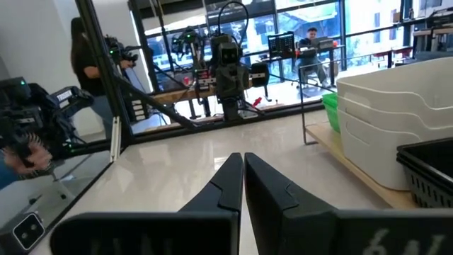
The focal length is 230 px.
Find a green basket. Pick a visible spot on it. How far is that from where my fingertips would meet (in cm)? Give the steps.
Where the fingertips would meet: at (248, 168), depth ~ 10.9 cm
Green basket: at (329, 98), depth ~ 48.6 cm
Ahead = object depth - fingertip depth = 48.6 - 10.9 = 37.7 cm
Right of the fingertips ~ 20.7 cm
Down from the fingertips ~ -8.4 cm
Total distance = sqrt(ahead**2 + right**2 + down**2) = sqrt(37.7**2 + 20.7**2 + (-8.4)**2) = 43.8 cm
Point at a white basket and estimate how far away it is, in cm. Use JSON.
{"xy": [398, 83], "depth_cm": 36.2}
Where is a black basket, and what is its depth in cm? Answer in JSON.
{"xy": [425, 158], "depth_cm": 24.2}
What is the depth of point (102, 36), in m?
0.709
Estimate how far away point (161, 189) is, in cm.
47.3
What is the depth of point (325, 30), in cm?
313.8
